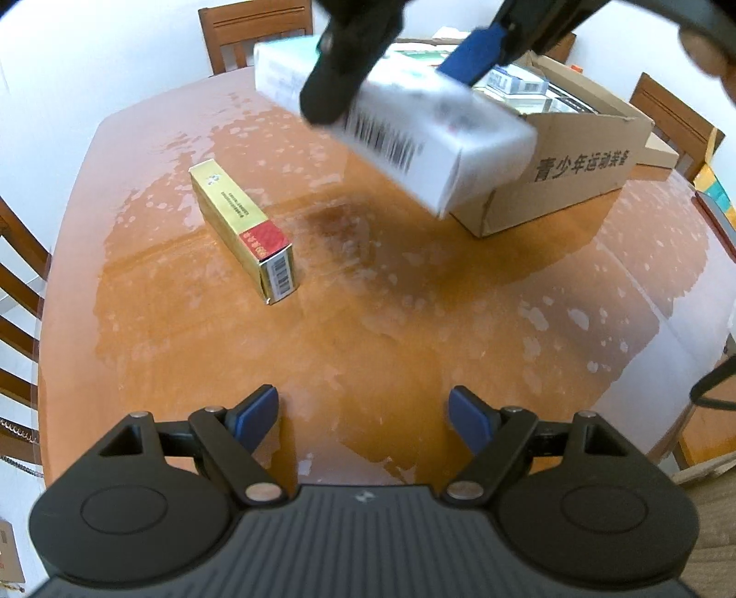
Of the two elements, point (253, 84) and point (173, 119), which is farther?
point (253, 84)

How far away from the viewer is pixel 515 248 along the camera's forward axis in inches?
9.83

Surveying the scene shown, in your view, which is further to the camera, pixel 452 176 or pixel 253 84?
pixel 253 84

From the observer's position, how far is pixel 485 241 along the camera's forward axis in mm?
252

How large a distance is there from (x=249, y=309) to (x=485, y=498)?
183 mm

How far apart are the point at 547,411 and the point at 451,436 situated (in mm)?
63

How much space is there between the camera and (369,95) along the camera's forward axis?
0.317ft

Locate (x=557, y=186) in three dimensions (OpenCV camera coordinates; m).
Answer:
(0.167, -0.106, 0.251)

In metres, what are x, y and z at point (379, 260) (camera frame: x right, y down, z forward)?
(0.010, -0.034, 0.235)

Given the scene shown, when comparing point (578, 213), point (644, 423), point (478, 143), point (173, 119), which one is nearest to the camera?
point (478, 143)

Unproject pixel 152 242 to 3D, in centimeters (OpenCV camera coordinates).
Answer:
(-17.5, -5.5, 24.0)

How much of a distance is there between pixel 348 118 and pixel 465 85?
2.47 inches

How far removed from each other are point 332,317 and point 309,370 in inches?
1.45

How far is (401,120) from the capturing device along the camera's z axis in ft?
0.302

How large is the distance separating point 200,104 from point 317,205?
349 millimetres

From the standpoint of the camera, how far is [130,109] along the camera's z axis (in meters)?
0.441

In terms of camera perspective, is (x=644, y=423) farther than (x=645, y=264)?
No

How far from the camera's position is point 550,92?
1.005 feet

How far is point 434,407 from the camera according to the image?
0.177m

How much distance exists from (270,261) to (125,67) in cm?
117.4

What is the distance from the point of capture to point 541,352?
0.649 feet

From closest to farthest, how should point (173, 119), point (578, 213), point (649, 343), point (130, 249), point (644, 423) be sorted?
point (644, 423)
point (649, 343)
point (130, 249)
point (578, 213)
point (173, 119)

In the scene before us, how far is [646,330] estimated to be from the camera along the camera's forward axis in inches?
8.27
